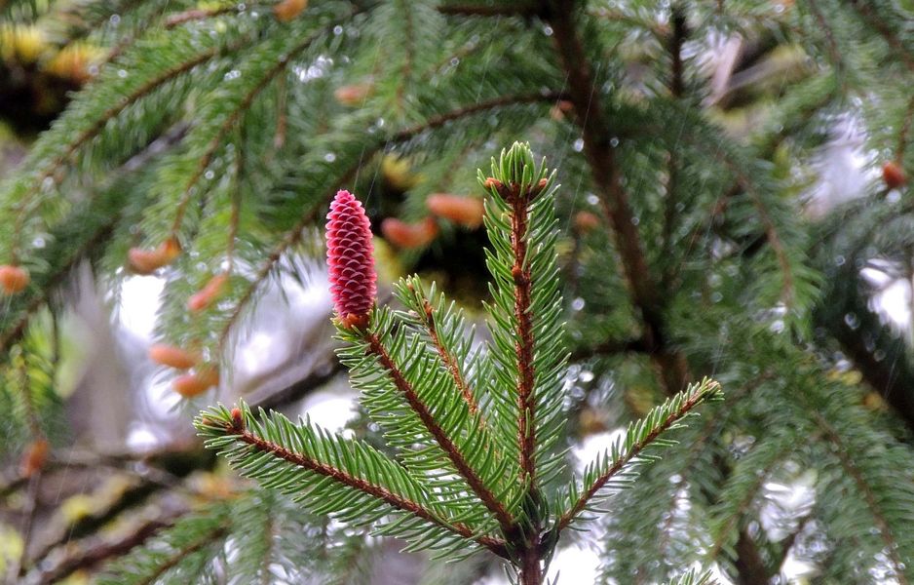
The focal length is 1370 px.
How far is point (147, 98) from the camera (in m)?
0.714
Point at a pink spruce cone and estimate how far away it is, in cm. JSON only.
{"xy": [350, 260], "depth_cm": 42.2}
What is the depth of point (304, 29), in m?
0.709
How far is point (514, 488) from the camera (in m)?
0.467
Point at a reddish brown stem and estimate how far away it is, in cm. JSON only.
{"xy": [523, 339], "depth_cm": 45.5}
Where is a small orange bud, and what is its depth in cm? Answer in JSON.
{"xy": [457, 209], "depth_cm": 71.7}
